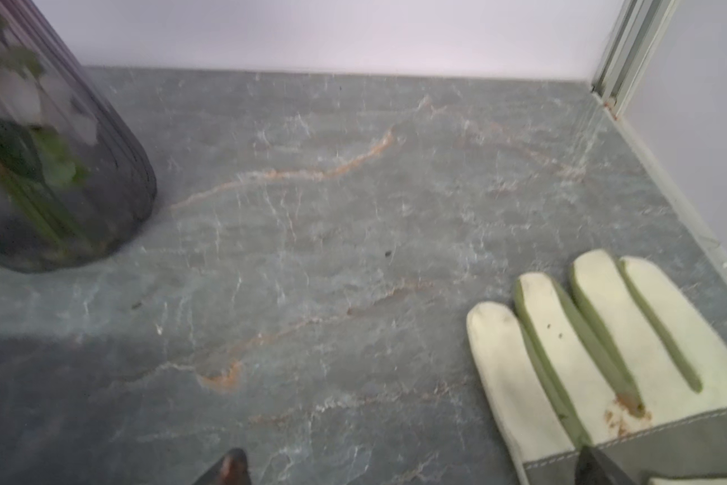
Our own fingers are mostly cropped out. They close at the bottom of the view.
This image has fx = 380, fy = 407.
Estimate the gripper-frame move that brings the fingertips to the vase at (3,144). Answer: Shift 18.8 cm to the left, 5.5 cm up and 11.1 cm forward.
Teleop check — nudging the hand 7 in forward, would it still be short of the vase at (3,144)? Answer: no
